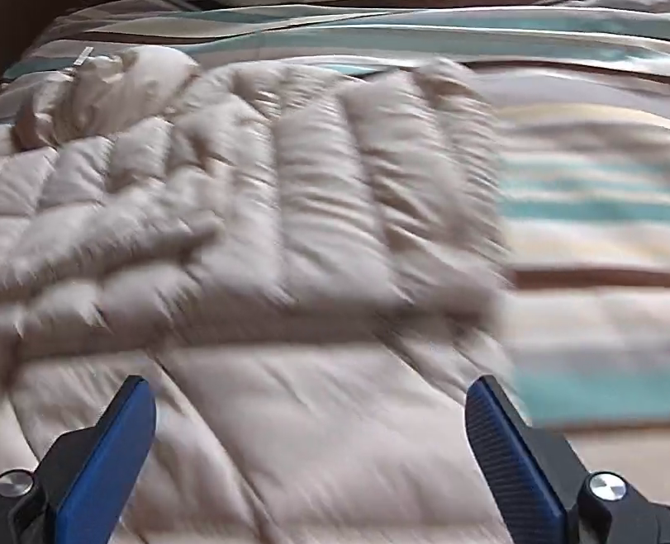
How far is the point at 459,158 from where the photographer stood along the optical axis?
251 millimetres

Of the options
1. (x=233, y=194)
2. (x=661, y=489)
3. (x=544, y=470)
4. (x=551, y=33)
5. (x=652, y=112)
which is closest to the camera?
(x=544, y=470)

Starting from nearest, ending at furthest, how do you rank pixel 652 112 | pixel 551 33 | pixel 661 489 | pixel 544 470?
pixel 544 470
pixel 661 489
pixel 652 112
pixel 551 33

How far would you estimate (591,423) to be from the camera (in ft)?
0.655

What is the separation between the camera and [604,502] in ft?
0.221

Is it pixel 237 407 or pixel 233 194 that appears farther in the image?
pixel 233 194

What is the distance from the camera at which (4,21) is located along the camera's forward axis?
1.172 metres

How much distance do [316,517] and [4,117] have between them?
2.059 feet

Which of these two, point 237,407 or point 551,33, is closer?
point 237,407

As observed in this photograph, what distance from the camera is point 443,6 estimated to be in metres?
0.694

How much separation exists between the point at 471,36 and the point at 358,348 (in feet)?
1.466

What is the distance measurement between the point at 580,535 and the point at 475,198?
0.628 ft

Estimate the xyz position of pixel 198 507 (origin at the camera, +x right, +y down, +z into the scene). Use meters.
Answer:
(-0.046, 0.082, 0.159)

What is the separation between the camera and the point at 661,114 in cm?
32.9

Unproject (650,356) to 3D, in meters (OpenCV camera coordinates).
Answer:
(0.153, 0.041, 0.211)

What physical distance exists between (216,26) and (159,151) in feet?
1.589

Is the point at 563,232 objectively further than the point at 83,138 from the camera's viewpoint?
No

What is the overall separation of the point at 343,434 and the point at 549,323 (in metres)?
0.116

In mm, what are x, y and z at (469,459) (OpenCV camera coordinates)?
(49, 68, 172)

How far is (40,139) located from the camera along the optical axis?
34.4cm

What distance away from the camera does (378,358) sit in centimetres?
20.6

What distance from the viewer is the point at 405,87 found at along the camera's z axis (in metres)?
0.307

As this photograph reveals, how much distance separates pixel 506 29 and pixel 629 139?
28.4 centimetres
